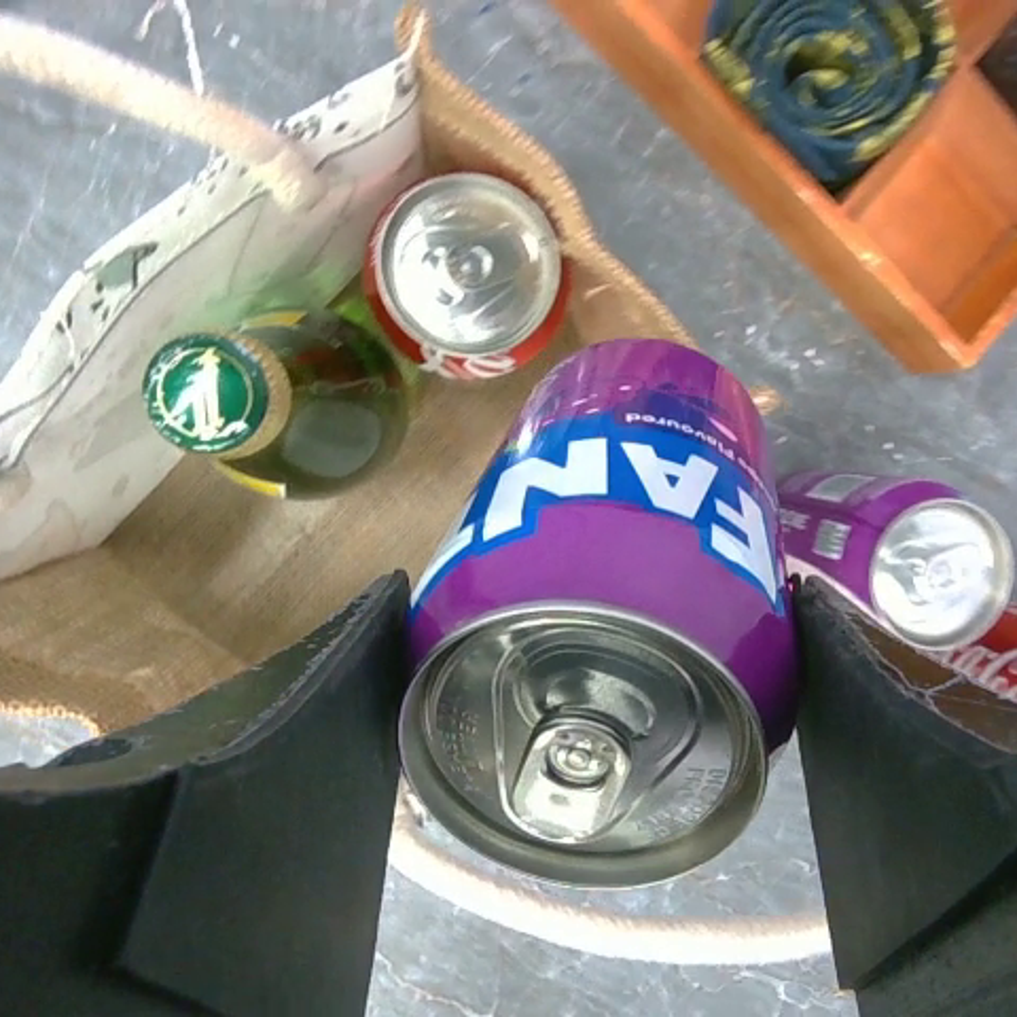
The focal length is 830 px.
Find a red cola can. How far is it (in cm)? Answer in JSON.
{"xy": [467, 274], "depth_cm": 24.8}
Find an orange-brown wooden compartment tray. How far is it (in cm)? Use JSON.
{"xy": [937, 248], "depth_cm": 39.3}
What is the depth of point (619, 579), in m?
0.113
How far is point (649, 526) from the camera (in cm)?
12.0
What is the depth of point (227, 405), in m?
0.171
